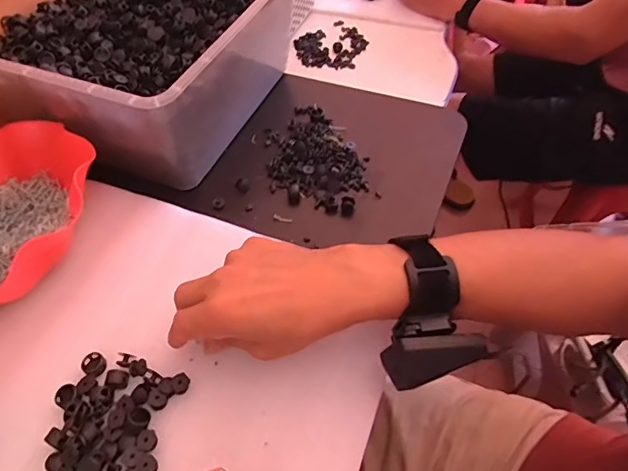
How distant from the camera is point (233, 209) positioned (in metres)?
0.480

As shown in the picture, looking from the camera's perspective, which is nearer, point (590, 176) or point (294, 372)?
point (294, 372)

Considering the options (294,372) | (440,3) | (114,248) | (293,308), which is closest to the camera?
(293,308)

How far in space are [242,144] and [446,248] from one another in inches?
11.31

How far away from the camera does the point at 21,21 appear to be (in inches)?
19.72

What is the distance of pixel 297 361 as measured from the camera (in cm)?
37.3

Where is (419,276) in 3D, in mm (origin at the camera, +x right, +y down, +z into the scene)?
(71, 27, 330)

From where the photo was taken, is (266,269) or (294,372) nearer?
(266,269)

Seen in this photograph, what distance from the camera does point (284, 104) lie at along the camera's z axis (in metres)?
0.578

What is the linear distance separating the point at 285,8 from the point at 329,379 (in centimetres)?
42.0

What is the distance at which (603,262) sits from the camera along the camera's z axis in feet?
1.136

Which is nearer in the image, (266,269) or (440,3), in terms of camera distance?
(266,269)

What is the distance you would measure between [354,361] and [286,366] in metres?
0.052

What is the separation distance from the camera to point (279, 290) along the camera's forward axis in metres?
0.324

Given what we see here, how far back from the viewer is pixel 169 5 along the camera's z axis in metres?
0.560

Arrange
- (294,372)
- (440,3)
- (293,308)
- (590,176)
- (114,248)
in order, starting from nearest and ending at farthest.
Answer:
(293,308) < (294,372) < (114,248) < (440,3) < (590,176)

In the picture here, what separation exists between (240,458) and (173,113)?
27.6cm

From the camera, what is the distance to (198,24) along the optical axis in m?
0.542

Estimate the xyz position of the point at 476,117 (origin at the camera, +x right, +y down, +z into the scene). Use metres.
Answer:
(0.332, -0.245, 0.978)

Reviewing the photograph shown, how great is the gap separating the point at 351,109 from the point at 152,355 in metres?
0.348

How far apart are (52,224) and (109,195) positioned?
0.279 ft

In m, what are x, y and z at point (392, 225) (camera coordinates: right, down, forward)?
(0.075, -0.011, 0.466)

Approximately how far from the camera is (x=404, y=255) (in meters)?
0.339
